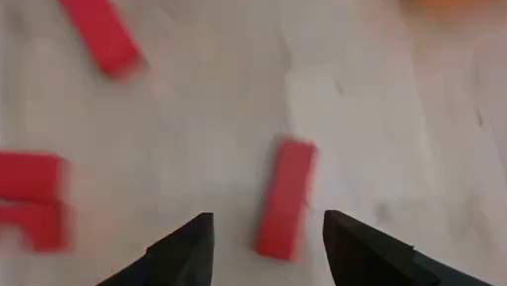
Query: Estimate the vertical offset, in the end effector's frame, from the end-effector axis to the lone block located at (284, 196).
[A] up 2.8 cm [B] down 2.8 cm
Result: B
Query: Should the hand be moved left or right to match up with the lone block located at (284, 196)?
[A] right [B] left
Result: A
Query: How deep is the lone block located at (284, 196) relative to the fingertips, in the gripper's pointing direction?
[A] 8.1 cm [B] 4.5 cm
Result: A
